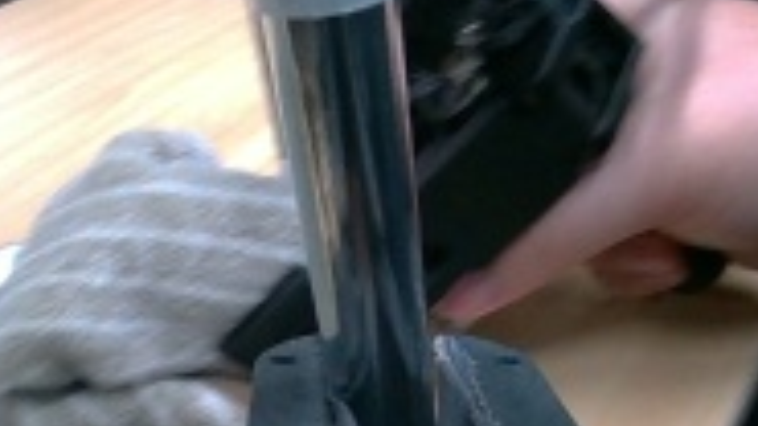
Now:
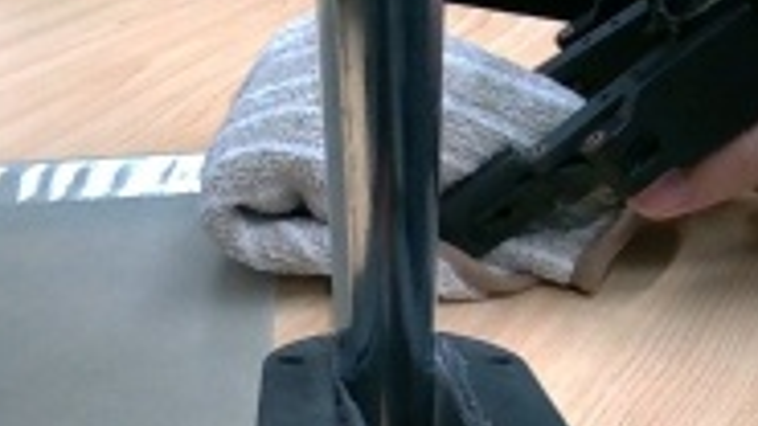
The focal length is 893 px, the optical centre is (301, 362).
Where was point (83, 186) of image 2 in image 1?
hidden
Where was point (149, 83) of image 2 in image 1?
[133, 109]
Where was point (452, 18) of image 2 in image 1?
hidden
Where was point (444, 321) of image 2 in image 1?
hidden
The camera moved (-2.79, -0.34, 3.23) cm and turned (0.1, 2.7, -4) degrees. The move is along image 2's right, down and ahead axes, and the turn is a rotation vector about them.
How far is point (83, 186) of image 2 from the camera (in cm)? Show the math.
Same point in image 1: hidden, so can't triangulate
Depth by eye ~ 36.4 cm
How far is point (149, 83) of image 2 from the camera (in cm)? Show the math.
Same point in image 1: (133, 109)
Lens distortion: small
With the camera's turn undone = (133, 109) rotated by (-0.1, -2.7, 4) degrees = (107, 96)
Disparity in x = 107 - 149 = -42 px
Pixels from centre = 107 - 301 = -194 px
Depth = (focal length * move right - pixels from centre * move ahead) / disparity = (893 * (-2.79) - (-194) * 3.23) / (-42) = (-2491.47 - (-626.62)) / (-42) = -1864.85 / (-42) = 44.4 cm
